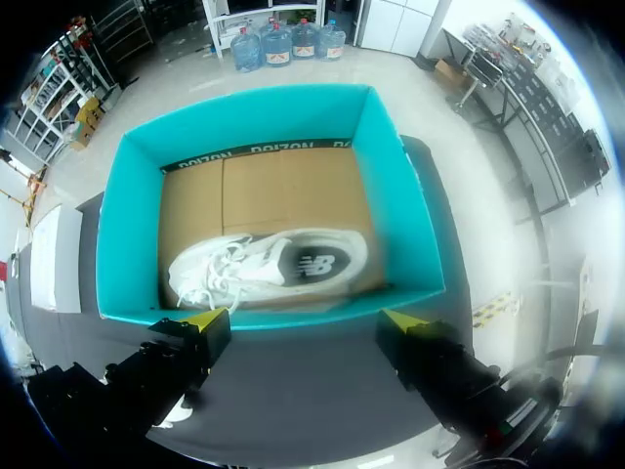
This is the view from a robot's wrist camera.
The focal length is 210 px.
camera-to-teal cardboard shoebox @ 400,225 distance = 24.4 cm
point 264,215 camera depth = 33.4 cm
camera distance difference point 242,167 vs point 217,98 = 13.5 cm
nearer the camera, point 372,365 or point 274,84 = point 372,365
